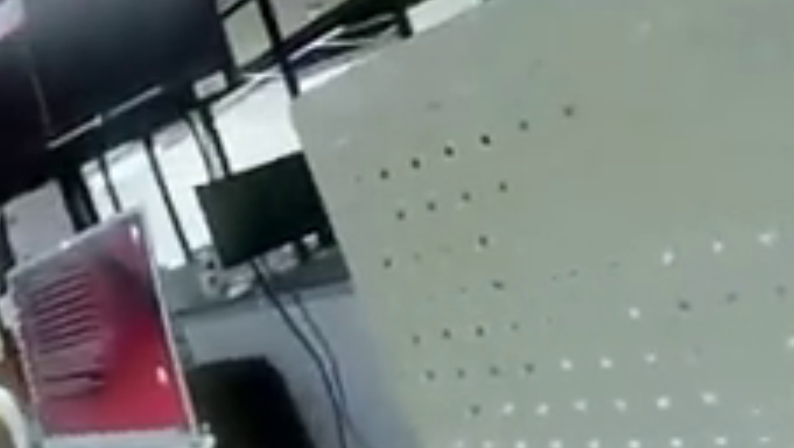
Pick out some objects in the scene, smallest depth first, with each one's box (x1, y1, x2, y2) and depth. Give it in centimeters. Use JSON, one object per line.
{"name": "red panel", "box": [14, 217, 196, 438], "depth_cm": 75.4}
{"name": "black computer monitor", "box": [196, 154, 332, 270], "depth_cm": 286.8}

